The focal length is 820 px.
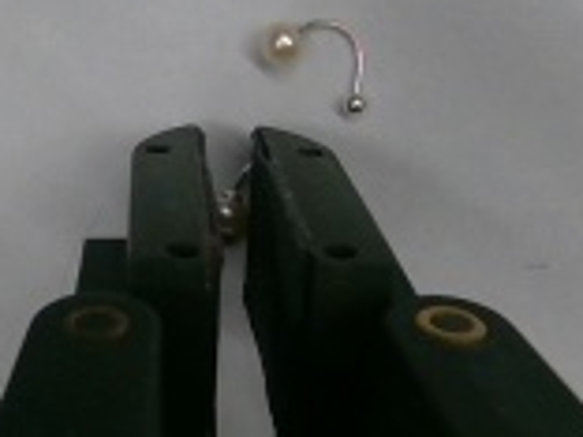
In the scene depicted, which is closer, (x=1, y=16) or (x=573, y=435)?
(x=573, y=435)

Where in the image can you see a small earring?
(229, 203)

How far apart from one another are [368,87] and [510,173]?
0.02 meters

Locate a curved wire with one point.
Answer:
(360, 61)

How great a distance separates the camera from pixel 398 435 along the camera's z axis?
6.7 centimetres

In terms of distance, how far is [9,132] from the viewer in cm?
10.2

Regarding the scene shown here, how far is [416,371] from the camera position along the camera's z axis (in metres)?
0.06

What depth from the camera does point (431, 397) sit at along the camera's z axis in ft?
0.20

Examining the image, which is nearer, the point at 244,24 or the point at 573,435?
the point at 573,435

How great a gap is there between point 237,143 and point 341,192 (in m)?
0.03

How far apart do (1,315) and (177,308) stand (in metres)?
0.05

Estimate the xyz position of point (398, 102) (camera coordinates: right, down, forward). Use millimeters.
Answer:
(14, -15, 110)

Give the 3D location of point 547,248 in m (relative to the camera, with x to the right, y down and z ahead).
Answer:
(0.034, 0.004, 0.118)

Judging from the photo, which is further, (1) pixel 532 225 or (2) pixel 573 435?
(1) pixel 532 225

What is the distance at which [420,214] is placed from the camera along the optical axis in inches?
4.48

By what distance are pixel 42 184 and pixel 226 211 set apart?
0.083ft

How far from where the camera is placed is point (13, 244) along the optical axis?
0.10m

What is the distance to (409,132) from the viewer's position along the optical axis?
11.1 centimetres

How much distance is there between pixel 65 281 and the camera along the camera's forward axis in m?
0.11
